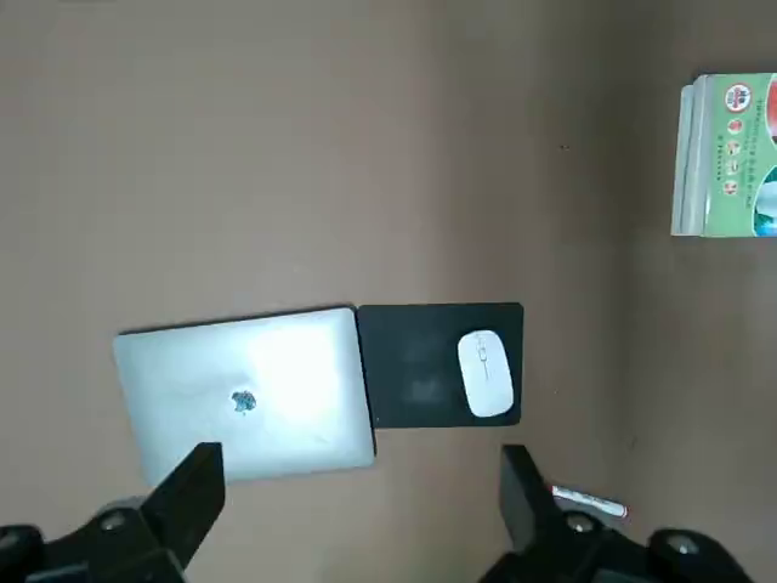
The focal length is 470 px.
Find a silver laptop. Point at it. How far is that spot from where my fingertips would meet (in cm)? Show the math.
Where the fingertips would meet: at (365, 451), depth ≈ 15.6 cm
Silver laptop: at (271, 388), depth ≈ 59.3 cm
Ahead = object depth - fingertip depth = 59.3 - 15.6 = 43.7 cm
Right of the fingertips ≈ -14.2 cm
Down from the fingertips ≈ 6.3 cm
Total distance = √(ahead² + right² + down²) = √(43.7² + (-14.2)² + 6.3²) = 46.4 cm
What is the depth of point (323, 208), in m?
0.566
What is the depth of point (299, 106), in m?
0.545
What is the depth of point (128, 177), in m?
0.557
